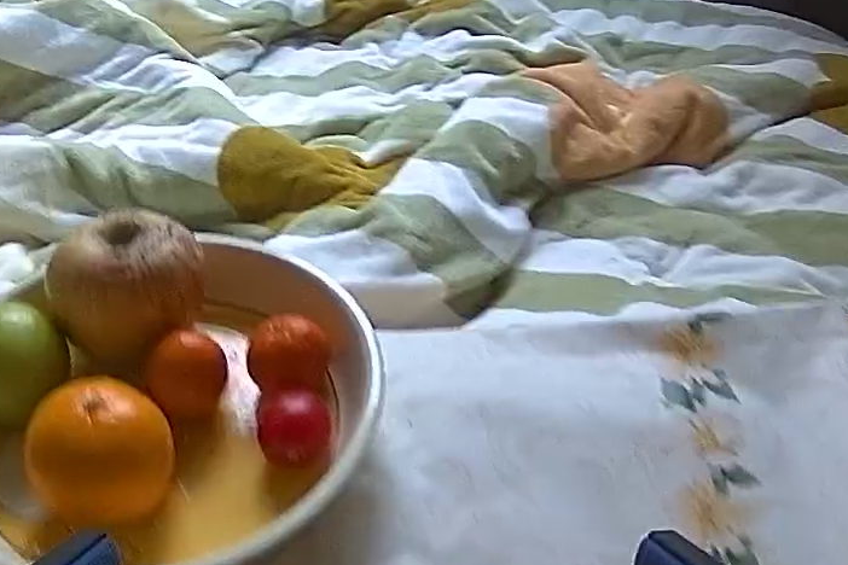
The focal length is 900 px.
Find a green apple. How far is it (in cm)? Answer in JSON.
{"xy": [12, 353], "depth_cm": 35.0}
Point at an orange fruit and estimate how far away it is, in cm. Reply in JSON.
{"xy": [100, 455], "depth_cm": 31.2}
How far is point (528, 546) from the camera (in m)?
0.333
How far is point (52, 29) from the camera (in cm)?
95.1
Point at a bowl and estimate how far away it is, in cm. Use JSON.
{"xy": [248, 281], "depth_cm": 42.2}
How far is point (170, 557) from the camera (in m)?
0.326
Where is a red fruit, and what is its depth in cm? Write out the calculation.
Pixel: (295, 423)
Edge pixels: (294, 389), (294, 466)
Size in the image = 466 - 389 = 77 px
Physical size ≈ 3.0 cm
Distance = focal length × physical size / size in the image = 900 × 3.0 / 77 = 35.1 cm
